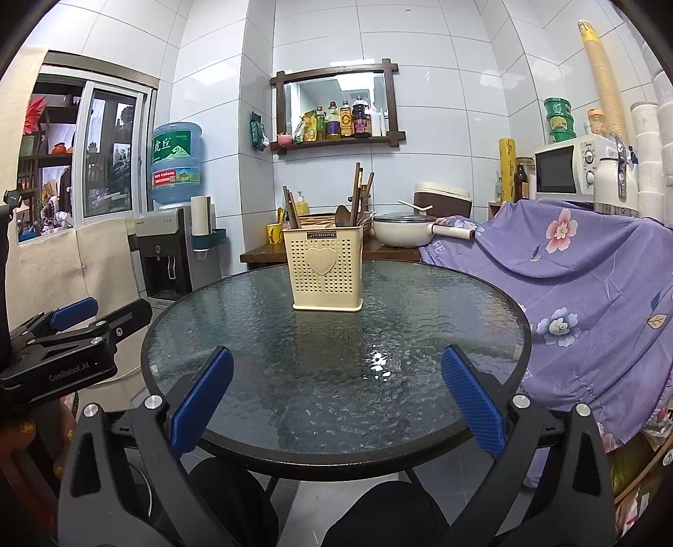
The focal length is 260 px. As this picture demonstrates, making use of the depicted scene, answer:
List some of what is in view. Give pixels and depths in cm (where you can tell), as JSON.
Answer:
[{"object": "microwave", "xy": [576, 166]}, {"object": "cream perforated utensil holder", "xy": [326, 269], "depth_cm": 46.6}, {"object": "round glass table", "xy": [442, 320]}, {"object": "white pan", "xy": [404, 233], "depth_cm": 100.5}, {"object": "purple flowered cloth", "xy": [589, 286]}, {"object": "spoon", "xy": [342, 216], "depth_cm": 47.3}]

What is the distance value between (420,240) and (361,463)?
94.5 cm

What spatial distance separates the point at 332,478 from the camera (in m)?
0.169

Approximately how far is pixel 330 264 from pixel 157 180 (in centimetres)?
99.6

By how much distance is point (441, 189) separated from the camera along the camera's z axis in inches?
44.89

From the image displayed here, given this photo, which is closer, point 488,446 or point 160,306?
point 488,446

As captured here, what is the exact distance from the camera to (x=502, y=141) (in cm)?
104.1

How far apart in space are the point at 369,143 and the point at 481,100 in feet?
2.561

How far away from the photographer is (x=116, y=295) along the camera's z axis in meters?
0.863

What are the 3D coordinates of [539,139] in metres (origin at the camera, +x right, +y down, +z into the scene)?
(1.013, -0.661, 0.858)

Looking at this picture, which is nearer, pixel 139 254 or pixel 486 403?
pixel 486 403

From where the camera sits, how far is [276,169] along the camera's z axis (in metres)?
1.471

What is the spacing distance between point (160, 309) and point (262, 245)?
64.3 cm

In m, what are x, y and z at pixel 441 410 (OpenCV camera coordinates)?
(0.108, 0.142, 0.222)

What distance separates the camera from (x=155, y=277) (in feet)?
3.430

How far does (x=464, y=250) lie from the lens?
907mm

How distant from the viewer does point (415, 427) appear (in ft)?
0.674
